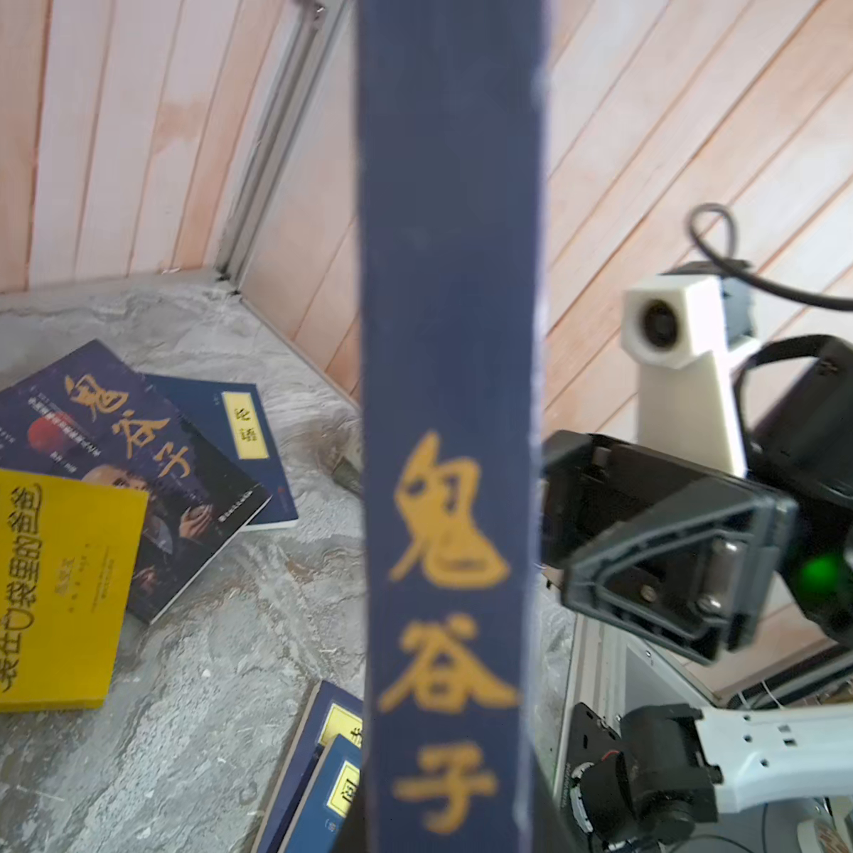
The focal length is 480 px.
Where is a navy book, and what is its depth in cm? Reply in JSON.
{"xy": [222, 406], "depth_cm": 52.0}
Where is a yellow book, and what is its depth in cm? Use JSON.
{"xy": [13, 549], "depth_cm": 31.4}
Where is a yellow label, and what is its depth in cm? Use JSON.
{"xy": [250, 442], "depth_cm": 51.2}
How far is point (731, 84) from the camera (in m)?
0.487
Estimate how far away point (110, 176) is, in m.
0.497
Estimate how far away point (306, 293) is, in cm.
71.7
